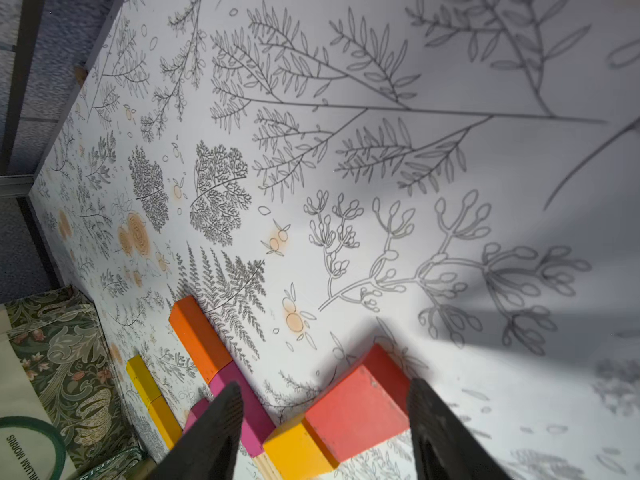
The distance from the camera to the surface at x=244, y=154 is 14.4 cm.
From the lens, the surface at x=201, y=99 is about 15.4 cm away.
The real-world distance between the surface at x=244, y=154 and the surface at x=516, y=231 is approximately 12.5 cm.
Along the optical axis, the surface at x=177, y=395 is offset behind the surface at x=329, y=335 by 16.4 cm.
